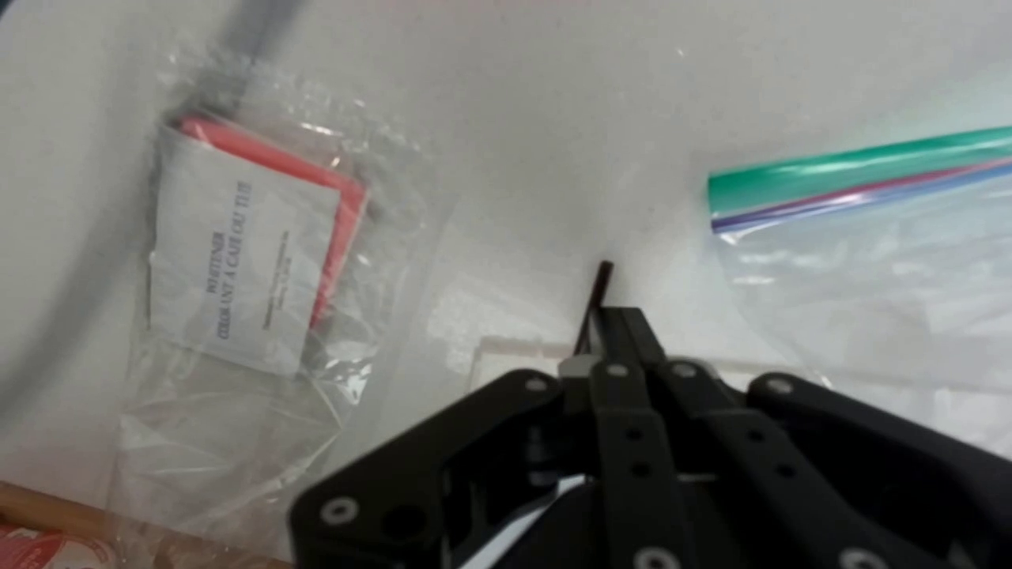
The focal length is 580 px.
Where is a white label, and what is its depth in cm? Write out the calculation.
Position in the image: (243, 226)
Edge pixels: (156, 235), (320, 276)
Apparent size = √((320 − 156)² + (276 − 235)²) = 169 px
True size ≈ 4.3 cm
Depth = focal length × true size ÷ apparent size = 580 × 4.3 ÷ 169 = 14.8 cm
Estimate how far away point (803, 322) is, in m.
0.181
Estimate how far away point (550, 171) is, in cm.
15.1
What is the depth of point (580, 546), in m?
0.082
